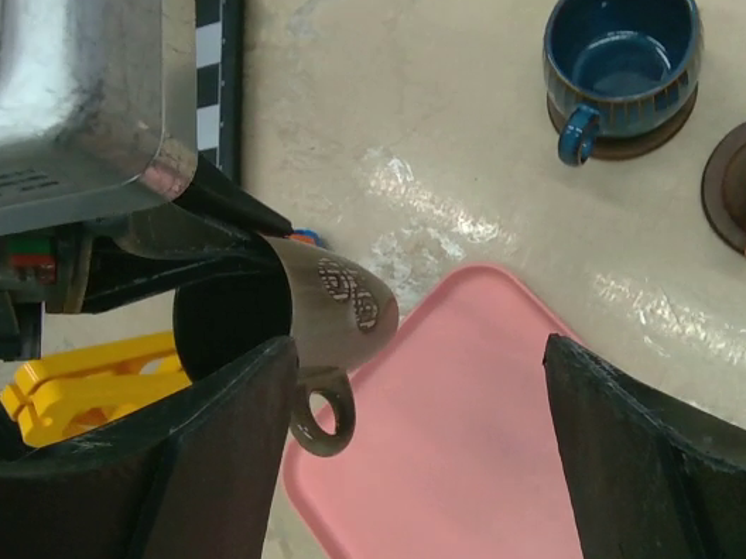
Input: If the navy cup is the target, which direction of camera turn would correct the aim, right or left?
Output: right
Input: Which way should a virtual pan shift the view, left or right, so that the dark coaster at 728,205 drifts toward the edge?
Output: left
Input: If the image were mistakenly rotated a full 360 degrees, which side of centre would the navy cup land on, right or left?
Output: right
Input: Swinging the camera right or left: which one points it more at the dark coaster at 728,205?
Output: right
